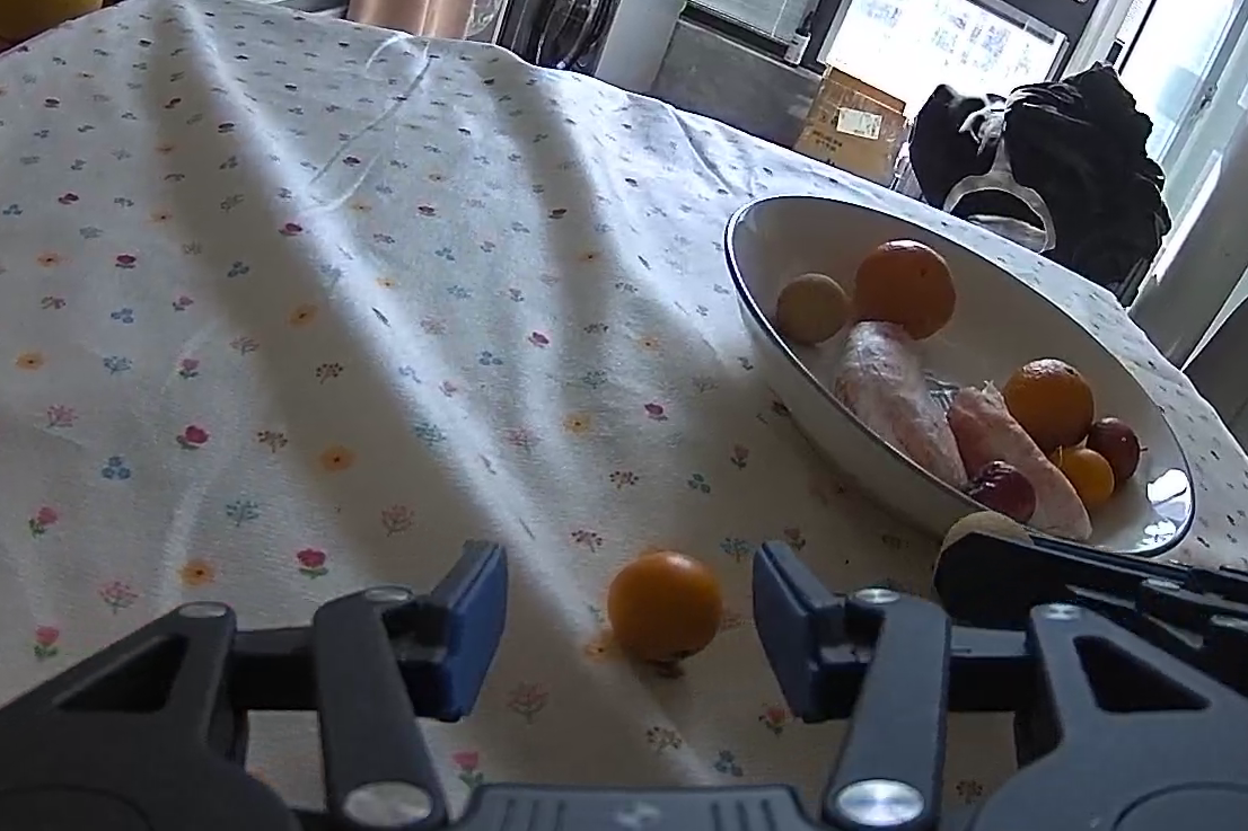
| estimated 3D distance, the tablecloth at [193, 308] to the small orange fruit at [664, 607] | 15.6 cm |
| the small orange fruit width across | 2.7 cm |
| the small orange fruit depth from viewpoint | 17.4 cm |
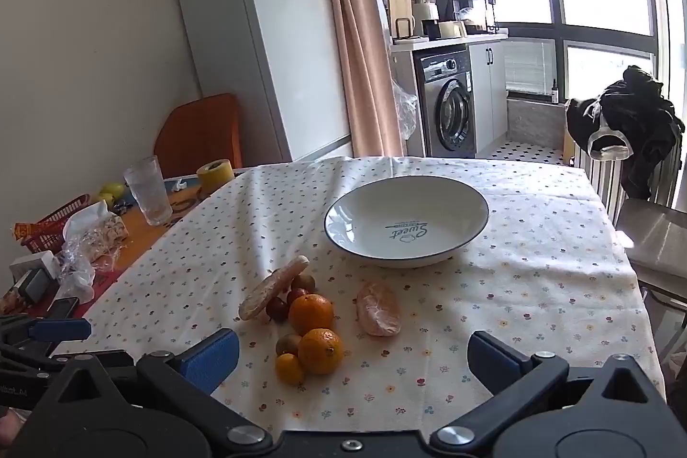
| estimated 3D distance, the table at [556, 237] to the small orange kumquat at [289, 368] | 34.8 cm |
| the round orange tangerine width across | 3.8 cm |
| the small orange kumquat depth from viewpoint | 29.0 cm |
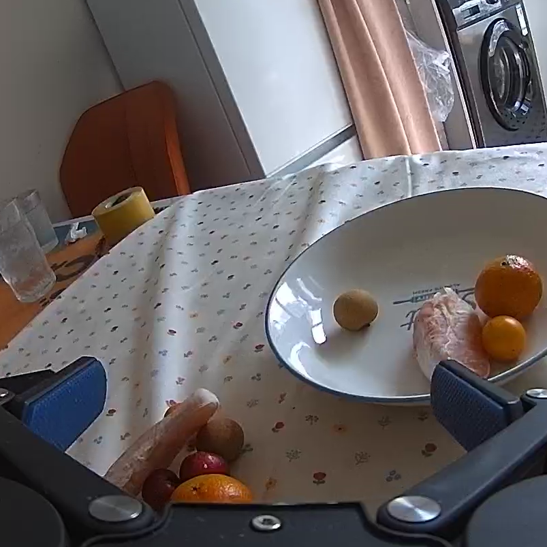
| estimated 3D distance, the white bowl at [387, 233] to the brownish longan at [355, 311] | 8.4 cm |
| the brownish longan width across | 2.8 cm |
| the small kumquat depth from viewpoint | 23.5 cm |
